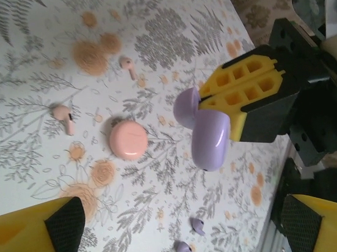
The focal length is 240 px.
[INFO] camera range to the spot at (162, 99) (cm): 36.6
[INFO] camera range to the closed pink case seen at (128, 139) (cm): 28.5
[INFO] camera range to the spot at (194, 78) (cm): 43.0
[INFO] camera range to the spot at (212, 124) (cm): 13.7
[INFO] camera range to the spot at (231, 39) (cm): 56.1
[INFO] camera range to the spot at (129, 134) (cm): 28.7
[INFO] the spot at (233, 158)/the spot at (219, 25) farther from lens: spot at (219, 25)
